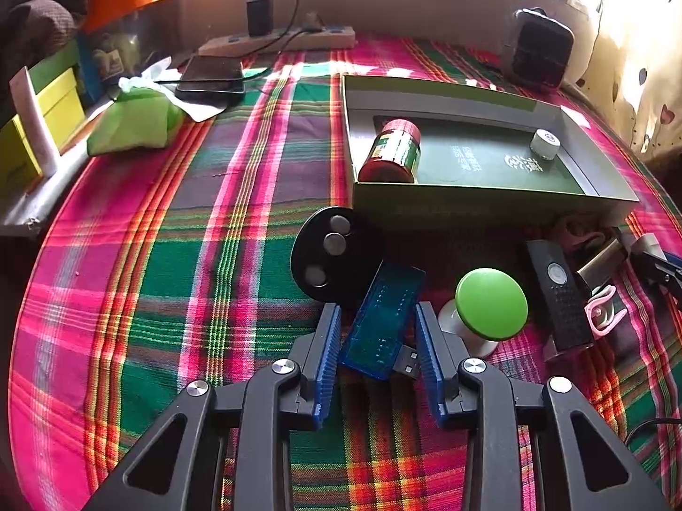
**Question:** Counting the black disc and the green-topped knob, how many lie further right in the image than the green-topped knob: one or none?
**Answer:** None

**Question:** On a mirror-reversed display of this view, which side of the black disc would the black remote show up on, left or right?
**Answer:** Left

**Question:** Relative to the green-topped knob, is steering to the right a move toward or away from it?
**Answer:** Toward

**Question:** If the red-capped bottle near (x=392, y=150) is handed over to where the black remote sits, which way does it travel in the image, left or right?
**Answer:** Right

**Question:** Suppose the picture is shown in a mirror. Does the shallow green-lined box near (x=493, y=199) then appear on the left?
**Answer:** Yes

